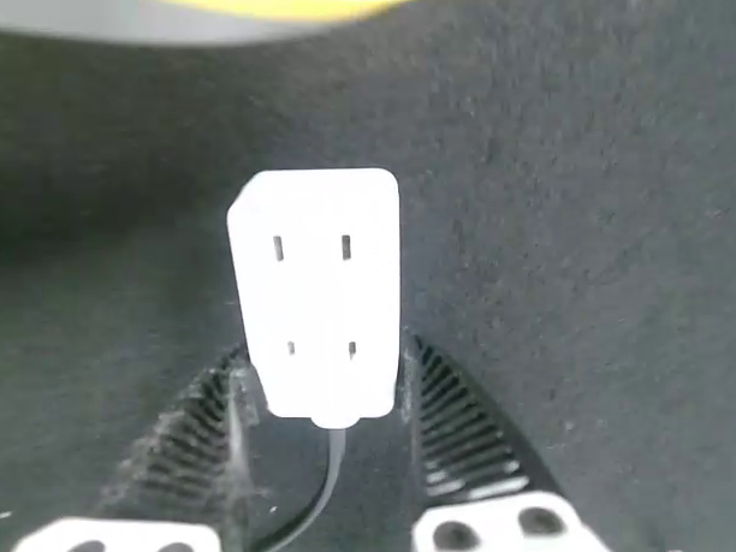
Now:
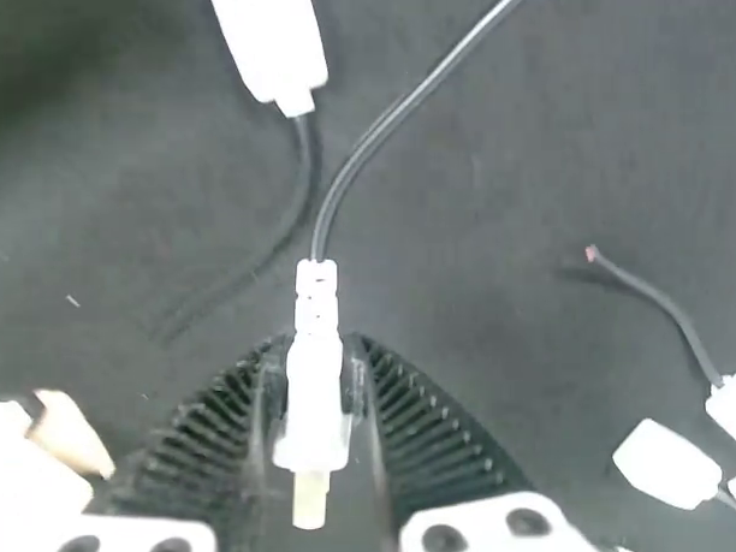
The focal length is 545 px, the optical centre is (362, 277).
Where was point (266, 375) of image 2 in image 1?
on the gripper
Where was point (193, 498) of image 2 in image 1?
on the gripper
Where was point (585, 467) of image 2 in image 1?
out of view
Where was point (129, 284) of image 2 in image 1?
[77, 497]
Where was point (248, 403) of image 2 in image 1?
on the gripper
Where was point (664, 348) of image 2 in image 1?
out of view
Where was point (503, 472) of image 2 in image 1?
on the gripper
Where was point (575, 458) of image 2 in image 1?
out of view
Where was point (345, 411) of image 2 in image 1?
moved
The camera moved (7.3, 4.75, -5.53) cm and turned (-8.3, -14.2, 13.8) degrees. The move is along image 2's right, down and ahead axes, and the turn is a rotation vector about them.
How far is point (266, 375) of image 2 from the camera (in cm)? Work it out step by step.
In image 1: it moves with the camera, so can't triangulate
Depth ≈ 11.5 cm
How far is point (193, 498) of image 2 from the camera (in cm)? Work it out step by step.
In image 1: it moves with the camera, so can't triangulate
Depth ≈ 8.3 cm
